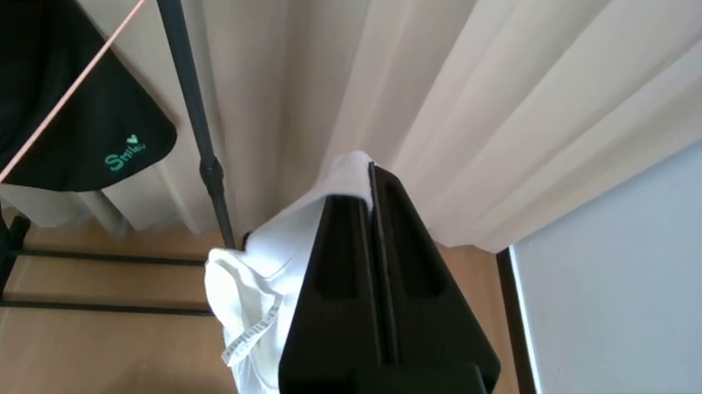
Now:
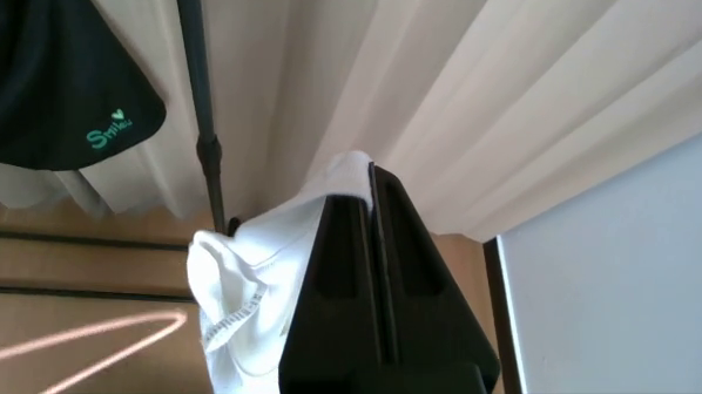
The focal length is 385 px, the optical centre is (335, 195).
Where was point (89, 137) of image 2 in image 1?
[107, 161]
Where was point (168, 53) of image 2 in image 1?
[178, 81]
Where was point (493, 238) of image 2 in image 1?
[506, 248]
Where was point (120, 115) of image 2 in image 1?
[134, 140]
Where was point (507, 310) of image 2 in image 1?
[522, 320]
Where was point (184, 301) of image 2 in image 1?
[203, 315]
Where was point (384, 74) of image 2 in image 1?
[379, 92]
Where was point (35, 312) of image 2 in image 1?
[64, 325]
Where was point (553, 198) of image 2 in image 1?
[562, 206]
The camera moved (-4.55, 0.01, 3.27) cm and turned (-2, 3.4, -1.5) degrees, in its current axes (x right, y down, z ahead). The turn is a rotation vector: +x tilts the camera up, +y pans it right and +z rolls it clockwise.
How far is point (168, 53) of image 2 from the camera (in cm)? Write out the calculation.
Same point in image 1: (178, 81)
Lens distortion: small
Corrected for the turn = (178, 81) rotated by (2, -3.4, 1.5) degrees = (152, 58)
Disparity in x = 152 - 168 = -16 px
Pixels from centre = 152 - 335 = -183 px
Depth = (focal length × move right - pixels from centre × move ahead) / disparity = (385 × (-4.55) - (-183) × 3.27) / (-16) = (-1751.75 - (-598.41)) / (-16) = -1153.34 / (-16) = 72.1 cm
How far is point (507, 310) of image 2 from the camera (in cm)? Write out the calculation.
Same point in image 1: (522, 320)
Lens distortion: small
Corrected for the turn = (522, 320) rotated by (2, -3.4, 1.5) degrees = (490, 307)
Disparity in x = 490 - 507 = -17 px
Pixels from centre = 490 - 335 = 155 px
Depth = (focal length × move right - pixels from centre × move ahead) / disparity = (385 × (-4.55) - 155 × 3.27) / (-17) = (-1751.75 - 506.85) / (-17) = -2258.6 / (-17) = 132.9 cm
